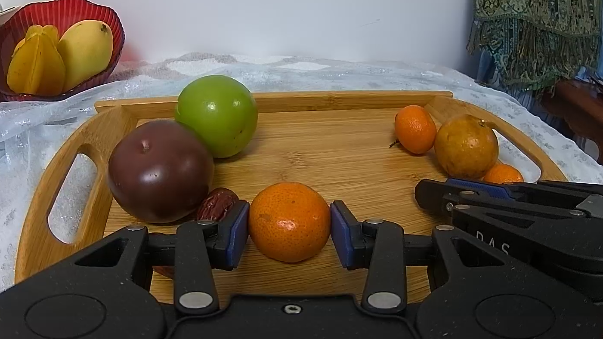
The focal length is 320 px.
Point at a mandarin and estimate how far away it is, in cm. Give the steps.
Pixel: (287, 214)
Edge pixels: (289, 182), (289, 262)
Size in pixels = 262 − 182 = 80 px
Physical size ≈ 4.0 cm
Distance = focal length × physical size ÷ size in pixels = 320 × 4.0 ÷ 80 = 16.0 cm
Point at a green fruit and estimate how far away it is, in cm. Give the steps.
Pixel: (215, 106)
Edge pixels: (190, 83), (249, 141)
Size in pixels = √((249 − 190)² + (141 − 83)²) = 83 px
Physical size ≈ 5.8 cm
Distance = focal length × physical size ÷ size in pixels = 320 × 5.8 ÷ 83 = 22.4 cm
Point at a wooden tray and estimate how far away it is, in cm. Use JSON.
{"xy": [328, 140], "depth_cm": 26.6}
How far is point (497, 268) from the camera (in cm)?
6.3
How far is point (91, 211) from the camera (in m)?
0.161
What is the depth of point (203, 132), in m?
0.203
